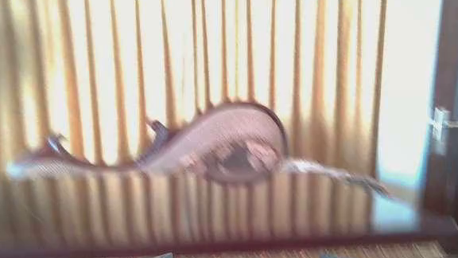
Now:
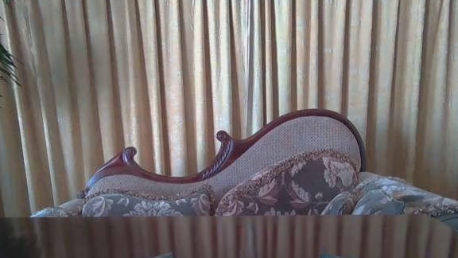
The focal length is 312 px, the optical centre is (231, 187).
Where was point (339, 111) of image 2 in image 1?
[267, 105]
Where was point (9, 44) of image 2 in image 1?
out of view
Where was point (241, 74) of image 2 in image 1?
[174, 67]
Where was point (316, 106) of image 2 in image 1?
[245, 99]
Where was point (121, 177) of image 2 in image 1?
[50, 166]
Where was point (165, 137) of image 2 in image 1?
[98, 127]
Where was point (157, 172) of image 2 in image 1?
[90, 161]
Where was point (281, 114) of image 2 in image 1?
[213, 106]
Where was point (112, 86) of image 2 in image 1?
[38, 72]
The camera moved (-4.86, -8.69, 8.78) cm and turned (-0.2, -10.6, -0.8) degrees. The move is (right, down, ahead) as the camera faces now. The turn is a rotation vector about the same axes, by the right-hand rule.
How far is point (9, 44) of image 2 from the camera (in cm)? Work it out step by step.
In image 1: out of view, so can't triangulate
Depth by eye ≈ 228.0 cm
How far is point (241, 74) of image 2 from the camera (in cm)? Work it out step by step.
In image 1: (174, 67)
Lens distortion: small
Without the rotation = (174, 67) rotated by (0.2, 10.6, 0.8) degrees = (234, 67)
Disparity in x = 234 - 241 = -7 px, too small to triangulate
Depth by eye ≈ 224.3 cm
